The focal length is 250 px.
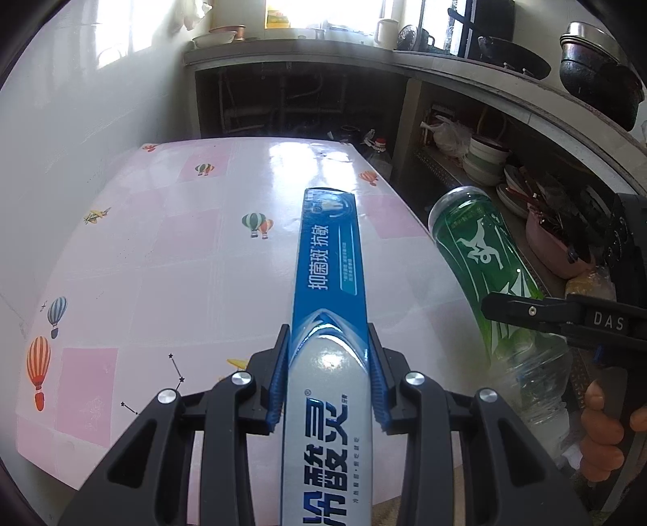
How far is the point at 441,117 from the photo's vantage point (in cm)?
78.3

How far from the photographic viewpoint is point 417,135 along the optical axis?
0.907 meters

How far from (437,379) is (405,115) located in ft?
3.568

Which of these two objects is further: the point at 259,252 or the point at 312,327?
the point at 259,252

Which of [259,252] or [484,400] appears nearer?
[484,400]

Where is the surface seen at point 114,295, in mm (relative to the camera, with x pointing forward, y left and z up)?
(199, 228, -32)

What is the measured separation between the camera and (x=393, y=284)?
244 millimetres

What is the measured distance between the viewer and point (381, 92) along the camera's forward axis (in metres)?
1.176

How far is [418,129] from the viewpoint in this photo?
88.8cm

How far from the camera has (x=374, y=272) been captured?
9.94 inches

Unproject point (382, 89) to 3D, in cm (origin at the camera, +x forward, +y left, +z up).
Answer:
(115.9, -33.6, 100.6)

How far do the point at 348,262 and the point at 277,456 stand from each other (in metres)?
0.137

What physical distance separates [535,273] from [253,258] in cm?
62.4

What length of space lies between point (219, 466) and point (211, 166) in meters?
0.469

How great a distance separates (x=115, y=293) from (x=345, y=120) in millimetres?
1448

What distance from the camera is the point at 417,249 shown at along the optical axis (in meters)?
0.286

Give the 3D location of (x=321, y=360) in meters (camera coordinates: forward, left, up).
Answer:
(0.094, 0.001, -0.039)

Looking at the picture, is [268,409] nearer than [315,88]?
Yes

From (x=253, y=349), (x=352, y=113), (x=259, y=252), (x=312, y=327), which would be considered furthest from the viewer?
(x=352, y=113)

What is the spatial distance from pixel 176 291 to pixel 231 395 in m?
0.189

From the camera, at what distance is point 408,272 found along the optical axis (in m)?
0.256

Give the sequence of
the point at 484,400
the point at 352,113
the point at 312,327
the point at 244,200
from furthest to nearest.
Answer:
the point at 352,113 > the point at 244,200 > the point at 312,327 > the point at 484,400

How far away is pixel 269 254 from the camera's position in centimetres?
26.0
